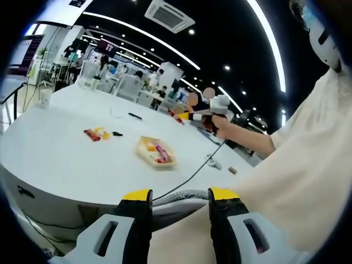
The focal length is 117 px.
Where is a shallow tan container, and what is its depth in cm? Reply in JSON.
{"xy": [142, 153], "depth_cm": 46.5}
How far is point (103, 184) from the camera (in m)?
0.245
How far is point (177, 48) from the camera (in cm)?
339.1
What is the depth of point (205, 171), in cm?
65.0
